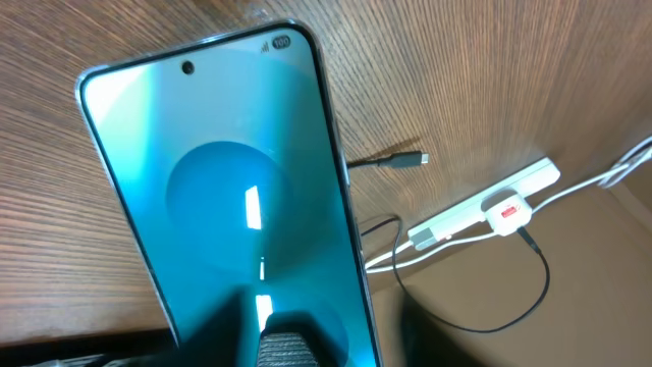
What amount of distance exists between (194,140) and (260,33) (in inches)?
1.11

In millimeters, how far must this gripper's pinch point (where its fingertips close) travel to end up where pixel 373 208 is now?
248

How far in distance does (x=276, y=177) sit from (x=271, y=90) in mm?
20

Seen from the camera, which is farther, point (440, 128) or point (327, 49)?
point (440, 128)

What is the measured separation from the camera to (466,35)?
0.574 feet

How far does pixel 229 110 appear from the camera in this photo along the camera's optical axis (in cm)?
7.4

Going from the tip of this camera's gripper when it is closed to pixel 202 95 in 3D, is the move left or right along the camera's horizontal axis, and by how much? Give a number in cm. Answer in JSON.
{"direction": "left", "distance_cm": 2.7}

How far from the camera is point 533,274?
729mm

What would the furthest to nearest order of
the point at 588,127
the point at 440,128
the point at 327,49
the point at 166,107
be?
the point at 588,127, the point at 440,128, the point at 327,49, the point at 166,107

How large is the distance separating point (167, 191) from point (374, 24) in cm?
11.5

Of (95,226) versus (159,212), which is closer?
(159,212)

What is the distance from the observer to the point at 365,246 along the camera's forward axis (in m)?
0.45

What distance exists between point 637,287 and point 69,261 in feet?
2.98

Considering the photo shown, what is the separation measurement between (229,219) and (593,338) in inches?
33.54

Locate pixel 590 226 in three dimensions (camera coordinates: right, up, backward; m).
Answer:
(0.571, -0.091, -0.707)

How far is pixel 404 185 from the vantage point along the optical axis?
317mm

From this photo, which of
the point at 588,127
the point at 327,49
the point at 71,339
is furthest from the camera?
the point at 588,127

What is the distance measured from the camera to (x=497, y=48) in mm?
194

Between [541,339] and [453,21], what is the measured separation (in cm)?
77.0

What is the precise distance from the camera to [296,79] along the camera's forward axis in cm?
7.2

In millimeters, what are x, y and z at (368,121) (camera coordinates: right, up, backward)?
(26, 39, -207)

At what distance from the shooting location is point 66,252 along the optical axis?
202 millimetres

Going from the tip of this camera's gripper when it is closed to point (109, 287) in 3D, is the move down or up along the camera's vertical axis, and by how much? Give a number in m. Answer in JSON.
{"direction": "down", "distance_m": 0.050}

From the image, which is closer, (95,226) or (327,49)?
(327,49)

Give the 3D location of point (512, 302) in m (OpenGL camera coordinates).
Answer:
(0.415, -0.262, -0.730)

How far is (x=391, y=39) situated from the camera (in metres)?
0.16

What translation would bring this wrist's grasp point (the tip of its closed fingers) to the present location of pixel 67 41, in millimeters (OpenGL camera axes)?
(-83, 80, -11)
